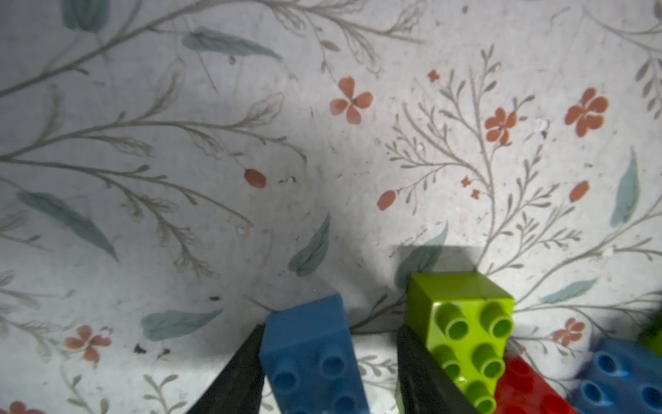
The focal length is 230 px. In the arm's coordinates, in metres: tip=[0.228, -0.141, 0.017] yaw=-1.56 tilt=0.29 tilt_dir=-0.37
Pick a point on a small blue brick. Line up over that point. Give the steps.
Small blue brick: at (307, 355)
Going straight down, the gripper lands at: (330, 337)
Error right in the image ≈ -0.010 m
Error up in the image ≈ 0.007 m (as if seen from straight overhead; perspective puts the point's pixel below the landing spot)
Image right, in the arm's axes = (cos(yaw), sin(yaw)) = (cos(-1.56), sin(-1.56)) = (0.011, -1.000)
Image up, in the arm's axes = (-sin(yaw), cos(yaw)) = (1.000, 0.011)
Move = error right × image right + error up × image up = -0.010 × (0.011, -1.000) + 0.007 × (1.000, 0.011) = (0.007, 0.010) m
Goal = tip + move = (0.228, -0.141) + (0.007, 0.010) = (0.235, -0.131) m
Distance to move = √(0.007² + 0.010²) = 0.012 m
Lined up before the move (within 0.02 m)? 0.012 < 0.02, so yes
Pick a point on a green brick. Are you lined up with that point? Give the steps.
Green brick: at (462, 322)
Going straight down, the gripper lands at: (330, 337)
Error right in the image ≈ 0.045 m
Error up in the image ≈ 0.015 m
Image right, in the arm's axes = (cos(yaw), sin(yaw)) = (cos(-1.56), sin(-1.56)) = (0.011, -1.000)
Image up, in the arm's axes = (-sin(yaw), cos(yaw)) = (1.000, 0.011)
Move = error right × image right + error up × image up = 0.045 × (0.011, -1.000) + 0.015 × (1.000, 0.011) = (0.015, -0.045) m
Goal = tip + move = (0.228, -0.141) + (0.015, -0.045) = (0.243, -0.186) m
Distance to move = √(0.015² + (-0.045)²) = 0.047 m
Lined up (within 0.02 m)? 0.047 ≥ 0.02, so no
